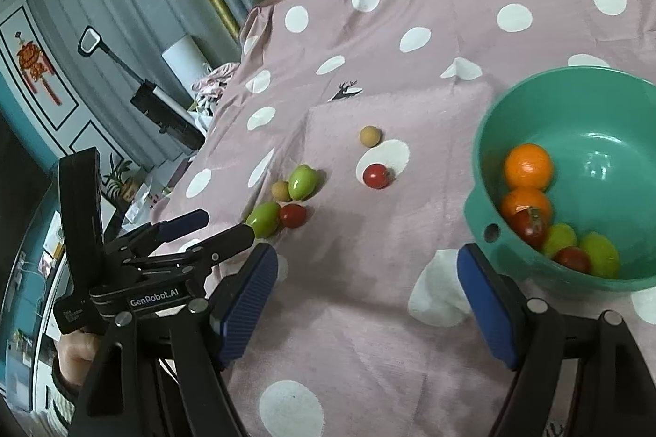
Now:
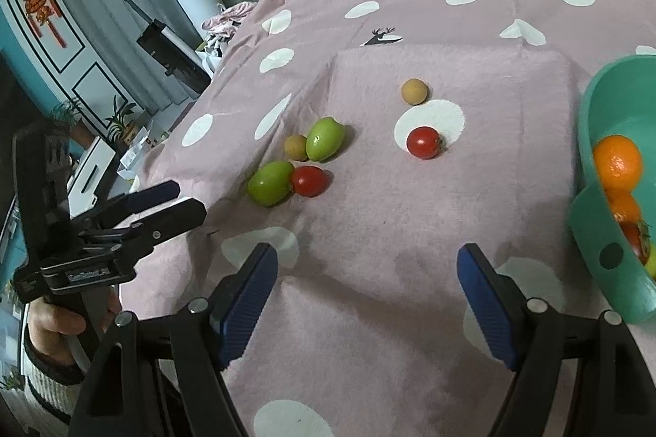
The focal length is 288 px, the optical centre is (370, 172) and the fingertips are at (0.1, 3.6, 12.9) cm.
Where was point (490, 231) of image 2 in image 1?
[426, 236]
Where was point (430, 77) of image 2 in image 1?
[383, 122]
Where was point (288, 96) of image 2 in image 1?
[273, 150]
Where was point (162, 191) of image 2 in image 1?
[192, 220]
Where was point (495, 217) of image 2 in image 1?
[430, 225]
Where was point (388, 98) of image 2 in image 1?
[350, 144]
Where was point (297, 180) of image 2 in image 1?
[283, 216]
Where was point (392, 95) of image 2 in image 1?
[353, 140]
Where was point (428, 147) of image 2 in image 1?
[379, 179]
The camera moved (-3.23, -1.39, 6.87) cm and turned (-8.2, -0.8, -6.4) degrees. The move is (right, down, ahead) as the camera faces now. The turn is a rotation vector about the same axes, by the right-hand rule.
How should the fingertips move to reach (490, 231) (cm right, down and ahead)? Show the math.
In image 1: (426, 236)
Lens distortion: too large to triangulate
Estimated depth ~ 17.4 cm
Right of the camera ~ 7.9 cm
Down from the camera ~ 3.9 cm
Offset = (right, down, depth) - fingertips = (7.9, 3.9, 17.4) - (0.1, 3.6, 12.9) = (7.8, 0.3, 4.5) cm
Would closing now pinch that exact spot? no
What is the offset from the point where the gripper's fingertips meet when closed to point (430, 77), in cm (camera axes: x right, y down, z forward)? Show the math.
In image 1: (383, 122)
Lens distortion: too large to triangulate
Estimated depth ~ 29.2 cm
Right of the camera ~ 6.4 cm
Down from the camera ~ -10.1 cm
Offset = (right, down, depth) - fingertips = (6.4, -10.1, 29.2) - (0.1, 3.6, 12.9) = (6.3, -13.7, 16.3) cm
Would closing now pinch that exact spot? no
